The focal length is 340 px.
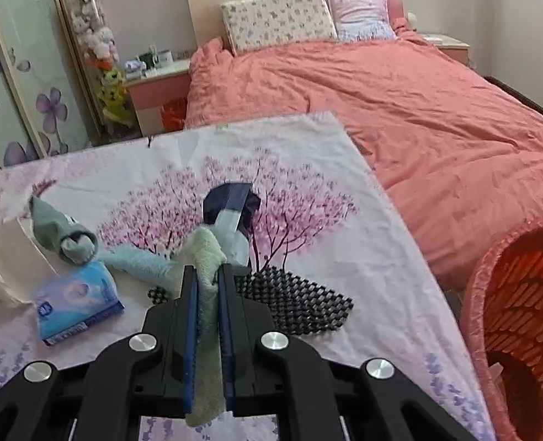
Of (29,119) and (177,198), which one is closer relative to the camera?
(177,198)

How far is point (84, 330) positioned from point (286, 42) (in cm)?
194.8

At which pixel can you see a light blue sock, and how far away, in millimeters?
(138,265), 260 millimeters

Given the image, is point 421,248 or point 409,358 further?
point 421,248

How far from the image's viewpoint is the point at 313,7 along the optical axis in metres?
1.783

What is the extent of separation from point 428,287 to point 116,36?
2371 mm

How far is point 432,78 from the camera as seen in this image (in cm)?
131.9

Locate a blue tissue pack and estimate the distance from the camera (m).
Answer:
(78, 301), 0.225 m

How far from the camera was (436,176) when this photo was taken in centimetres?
75.7

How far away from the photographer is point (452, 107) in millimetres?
1078

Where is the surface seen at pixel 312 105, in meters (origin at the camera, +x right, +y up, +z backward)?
(0.155, 0.403, -1.155)

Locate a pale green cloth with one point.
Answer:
(205, 257)

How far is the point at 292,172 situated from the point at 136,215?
0.573 feet

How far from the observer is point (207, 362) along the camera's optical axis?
110 millimetres

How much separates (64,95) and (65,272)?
2.027 metres

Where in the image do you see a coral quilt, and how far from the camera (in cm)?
(431, 119), 101.3 cm

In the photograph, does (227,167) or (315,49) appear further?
(315,49)

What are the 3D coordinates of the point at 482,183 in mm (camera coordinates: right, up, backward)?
(518, 74, -711)

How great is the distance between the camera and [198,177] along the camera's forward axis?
1.252 feet

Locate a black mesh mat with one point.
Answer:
(293, 301)

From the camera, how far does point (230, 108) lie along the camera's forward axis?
3.939ft

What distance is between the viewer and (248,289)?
250 millimetres

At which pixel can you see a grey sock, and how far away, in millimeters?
(61,232), 274 millimeters
